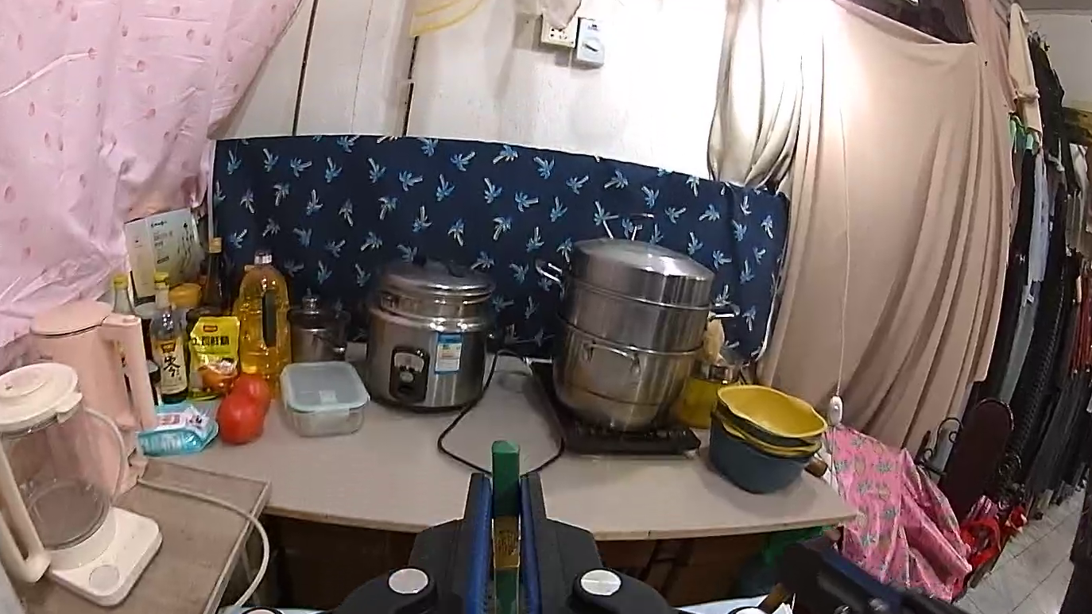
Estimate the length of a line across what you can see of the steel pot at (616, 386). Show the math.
Physical size ≈ 24.3 cm
Edges: (554, 368), (680, 393)
Size in the image = √((680 − 554)² + (393 − 368)²) = 128 px
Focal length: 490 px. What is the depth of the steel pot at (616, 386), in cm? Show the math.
Distance from the camera = focal length × physical size / size in the image = 490 × 24.3 / 128 = 93.0 cm
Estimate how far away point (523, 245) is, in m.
1.120
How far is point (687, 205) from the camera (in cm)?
111.0
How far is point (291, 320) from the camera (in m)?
0.977
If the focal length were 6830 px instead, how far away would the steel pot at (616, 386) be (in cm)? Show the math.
Distance from the camera = focal length × physical size / size in the image = 6830 × 24.3 / 128 = 1296.6 cm
